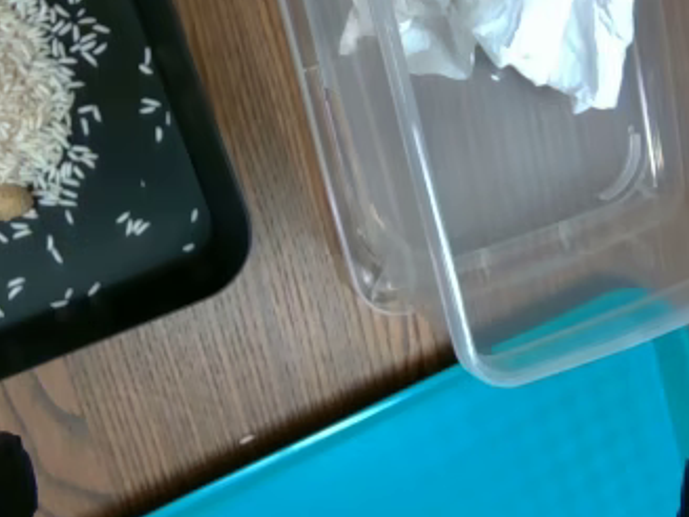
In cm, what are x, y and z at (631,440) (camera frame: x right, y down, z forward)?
(16.1, 10.2, 38.3)

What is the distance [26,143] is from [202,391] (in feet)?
0.41

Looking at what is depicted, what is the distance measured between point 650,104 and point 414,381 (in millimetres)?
188

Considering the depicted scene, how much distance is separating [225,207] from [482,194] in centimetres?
12.4

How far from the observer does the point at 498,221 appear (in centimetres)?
33.6

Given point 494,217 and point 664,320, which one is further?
point 494,217

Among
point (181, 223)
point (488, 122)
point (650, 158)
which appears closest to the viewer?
point (181, 223)

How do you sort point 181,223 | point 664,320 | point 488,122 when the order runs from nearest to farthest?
point 664,320 → point 181,223 → point 488,122

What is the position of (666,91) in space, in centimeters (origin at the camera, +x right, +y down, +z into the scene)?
(16.6, -8.6, 34.3)

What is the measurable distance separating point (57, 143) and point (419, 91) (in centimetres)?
15.6

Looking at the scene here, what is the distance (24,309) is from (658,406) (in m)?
0.33

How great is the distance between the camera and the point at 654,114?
0.35 m

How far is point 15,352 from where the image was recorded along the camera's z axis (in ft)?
0.90

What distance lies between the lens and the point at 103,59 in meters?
0.27

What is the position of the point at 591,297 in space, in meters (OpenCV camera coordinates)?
(0.130, 0.020, 0.358)

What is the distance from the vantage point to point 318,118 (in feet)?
0.98

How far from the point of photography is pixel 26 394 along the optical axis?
282 millimetres

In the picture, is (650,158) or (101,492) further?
(650,158)

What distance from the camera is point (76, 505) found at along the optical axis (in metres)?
0.30

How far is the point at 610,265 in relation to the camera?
1.175 feet

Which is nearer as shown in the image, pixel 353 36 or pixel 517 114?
pixel 353 36

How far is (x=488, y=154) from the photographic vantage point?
1.076ft
